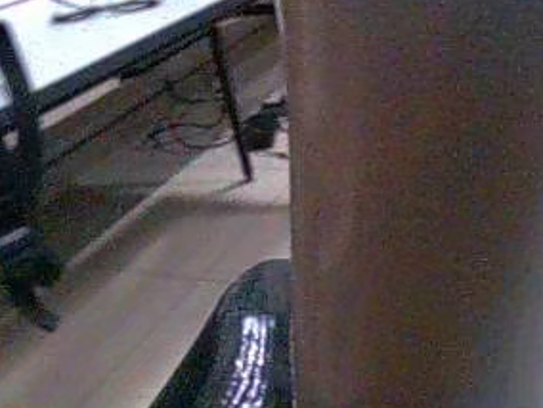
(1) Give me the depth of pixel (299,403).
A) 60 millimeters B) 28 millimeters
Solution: A
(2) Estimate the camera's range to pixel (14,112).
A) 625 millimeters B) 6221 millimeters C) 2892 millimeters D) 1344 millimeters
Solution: A
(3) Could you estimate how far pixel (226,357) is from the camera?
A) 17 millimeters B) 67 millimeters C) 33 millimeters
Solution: B
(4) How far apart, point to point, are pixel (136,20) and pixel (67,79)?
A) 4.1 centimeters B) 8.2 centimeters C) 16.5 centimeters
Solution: C
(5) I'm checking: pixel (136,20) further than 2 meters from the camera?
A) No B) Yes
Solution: A
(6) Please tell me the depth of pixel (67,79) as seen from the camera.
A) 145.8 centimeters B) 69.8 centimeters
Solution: B
